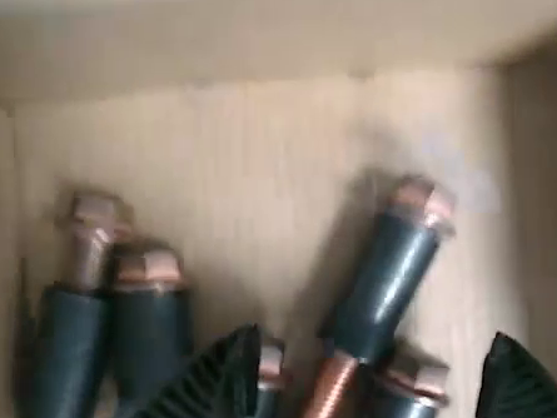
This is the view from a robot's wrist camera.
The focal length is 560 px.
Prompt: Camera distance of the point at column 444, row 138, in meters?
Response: Estimated at 0.155 meters.

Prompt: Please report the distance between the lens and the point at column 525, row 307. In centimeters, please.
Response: Around 14.9 centimeters.

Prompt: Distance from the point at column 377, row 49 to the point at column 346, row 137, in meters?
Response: Straight line: 0.026 meters.

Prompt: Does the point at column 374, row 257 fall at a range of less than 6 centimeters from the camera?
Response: No

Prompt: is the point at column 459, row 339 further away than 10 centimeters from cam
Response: Yes

